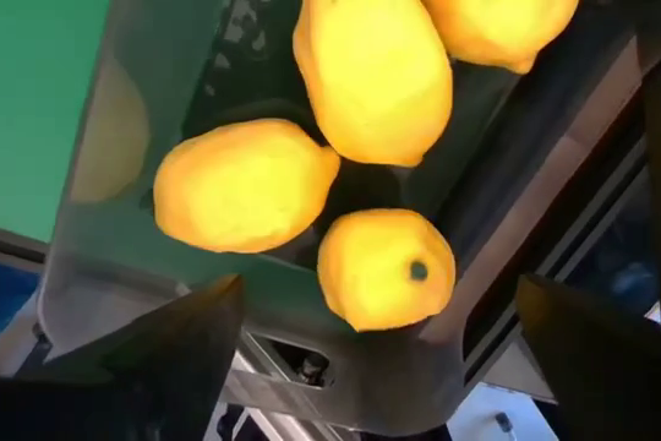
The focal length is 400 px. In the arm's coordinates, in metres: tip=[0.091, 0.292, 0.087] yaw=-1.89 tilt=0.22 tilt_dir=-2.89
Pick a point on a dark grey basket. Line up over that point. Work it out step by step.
Dark grey basket: pixel (105, 221)
Where the gripper would land: (349, 166)
Offset right in the picture: about -0.110 m
Offset up in the picture: about -0.021 m
Picture right, in the arm's axes = (cos(yaw), sin(yaw)) = (cos(-1.89), sin(-1.89)) = (-0.314, -0.949)
Picture up, in the arm's axes = (-sin(yaw), cos(yaw)) = (0.949, -0.314)
Move = offset right * picture right + offset up * picture up = -0.110 * (-0.314, -0.949) + (-0.021) * (0.949, -0.314) = (0.015, 0.111) m
Goal = tip + move = (0.091, 0.292) + (0.015, 0.111) = (0.106, 0.403) m
Length of the move = sqrt(0.015^2 + 0.111^2) = 0.112 m
Lined up before moving (within 0.02 m)? 0.112 >= 0.02, so no
